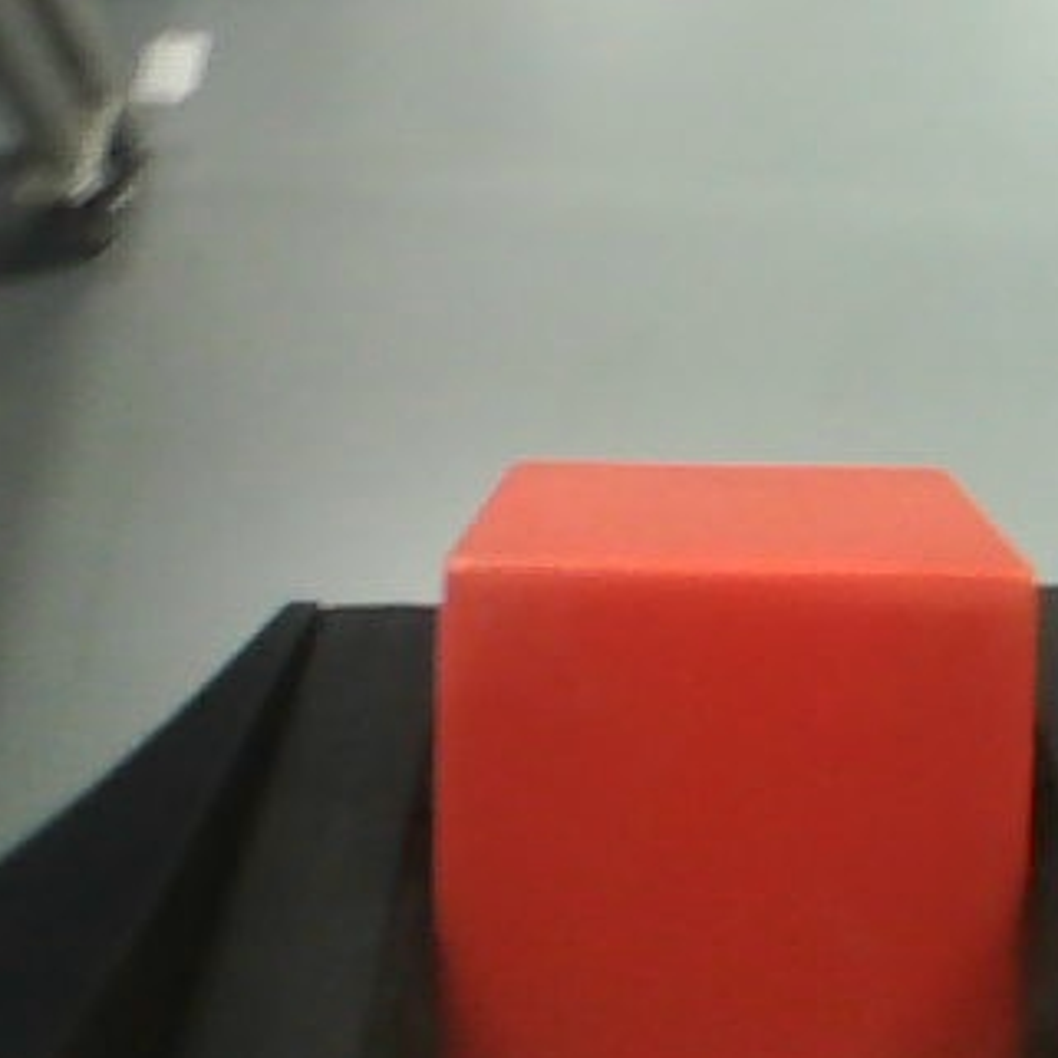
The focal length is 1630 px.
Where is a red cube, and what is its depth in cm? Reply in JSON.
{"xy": [739, 693], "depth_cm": 9.6}
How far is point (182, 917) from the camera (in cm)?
8.2
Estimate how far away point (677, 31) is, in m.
1.413
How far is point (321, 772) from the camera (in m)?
0.097
